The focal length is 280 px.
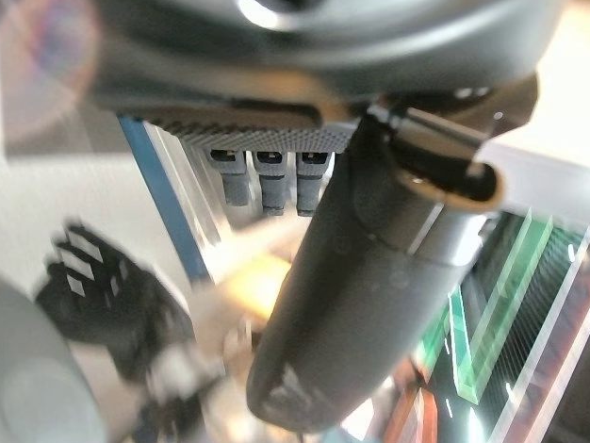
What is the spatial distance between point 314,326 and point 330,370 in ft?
0.054

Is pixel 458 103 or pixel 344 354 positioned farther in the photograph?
pixel 344 354

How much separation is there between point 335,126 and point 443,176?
0.100 ft

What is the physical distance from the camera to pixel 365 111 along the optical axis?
0.203 feet

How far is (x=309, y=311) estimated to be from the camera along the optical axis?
77 mm

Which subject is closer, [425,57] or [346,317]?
[425,57]

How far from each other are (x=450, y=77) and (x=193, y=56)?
0.148 ft

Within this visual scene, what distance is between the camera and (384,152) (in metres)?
0.055

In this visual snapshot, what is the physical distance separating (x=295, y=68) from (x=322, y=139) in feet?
0.109

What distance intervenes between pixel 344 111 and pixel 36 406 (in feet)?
0.810

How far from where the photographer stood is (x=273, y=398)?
9.8 centimetres

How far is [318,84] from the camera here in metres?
0.054

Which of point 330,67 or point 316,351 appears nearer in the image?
point 330,67

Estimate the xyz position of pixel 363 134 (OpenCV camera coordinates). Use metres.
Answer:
(0.015, -0.018, 0.061)

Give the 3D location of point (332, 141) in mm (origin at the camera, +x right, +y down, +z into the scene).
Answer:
(11, -23, 83)

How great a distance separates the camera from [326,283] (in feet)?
0.234

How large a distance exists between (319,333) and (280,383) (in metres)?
0.031

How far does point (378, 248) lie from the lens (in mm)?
60

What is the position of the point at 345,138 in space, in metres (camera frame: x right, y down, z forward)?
(0.014, -0.023, 0.081)

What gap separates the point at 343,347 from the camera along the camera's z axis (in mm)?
76

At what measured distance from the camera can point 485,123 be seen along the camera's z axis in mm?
56
